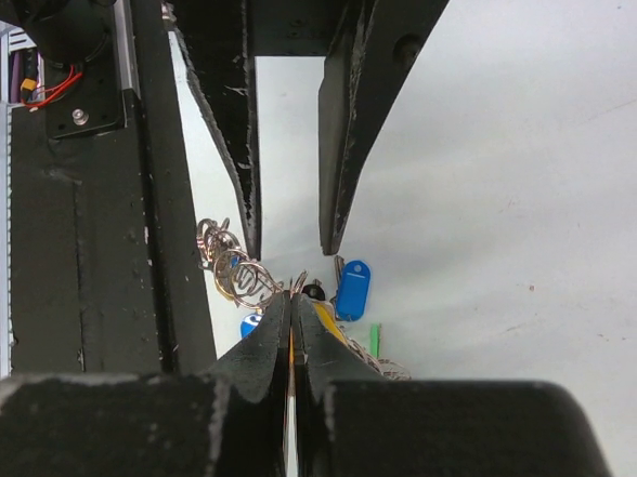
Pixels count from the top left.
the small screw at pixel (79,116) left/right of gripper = left
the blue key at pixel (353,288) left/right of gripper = right
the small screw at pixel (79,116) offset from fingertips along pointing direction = 26.0 centimetres
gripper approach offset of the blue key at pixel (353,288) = 10.5 centimetres
